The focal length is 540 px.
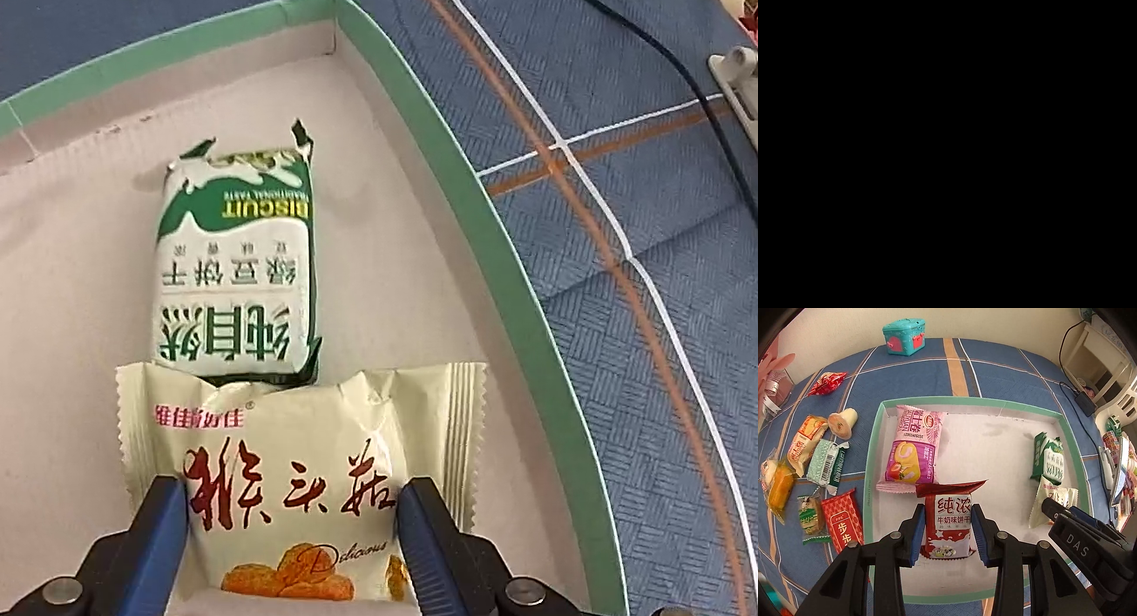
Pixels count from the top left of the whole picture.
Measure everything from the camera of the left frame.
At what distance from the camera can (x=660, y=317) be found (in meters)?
0.164

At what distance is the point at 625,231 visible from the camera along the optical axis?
0.173 m

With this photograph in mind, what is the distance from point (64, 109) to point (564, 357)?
183mm

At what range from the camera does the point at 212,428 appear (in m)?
0.114

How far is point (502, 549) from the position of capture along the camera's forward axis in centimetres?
13.4

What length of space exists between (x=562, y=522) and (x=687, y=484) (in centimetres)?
5.2

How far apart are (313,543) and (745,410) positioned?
156mm

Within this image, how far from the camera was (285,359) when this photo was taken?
124 mm

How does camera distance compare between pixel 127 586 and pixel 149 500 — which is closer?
pixel 127 586

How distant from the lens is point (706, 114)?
0.634 ft

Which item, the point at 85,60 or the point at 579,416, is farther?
the point at 85,60

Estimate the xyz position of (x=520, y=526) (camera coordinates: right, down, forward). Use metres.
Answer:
(0.041, 0.059, 0.136)

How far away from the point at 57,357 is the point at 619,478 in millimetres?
176

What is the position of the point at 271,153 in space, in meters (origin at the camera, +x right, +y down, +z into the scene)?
(-0.028, -0.042, 0.138)

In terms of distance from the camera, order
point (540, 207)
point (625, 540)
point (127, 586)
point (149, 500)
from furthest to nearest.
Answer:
point (540, 207) → point (625, 540) → point (149, 500) → point (127, 586)

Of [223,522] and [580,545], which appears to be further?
[580,545]

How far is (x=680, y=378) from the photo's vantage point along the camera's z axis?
0.158 metres

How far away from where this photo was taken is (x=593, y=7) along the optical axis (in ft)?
0.693

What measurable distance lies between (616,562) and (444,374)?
67 mm

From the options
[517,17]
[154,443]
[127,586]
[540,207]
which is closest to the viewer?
[127,586]

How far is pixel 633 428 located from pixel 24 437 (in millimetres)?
188

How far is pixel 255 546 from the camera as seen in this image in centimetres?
10.7

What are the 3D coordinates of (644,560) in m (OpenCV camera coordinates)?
(0.087, 0.075, 0.140)
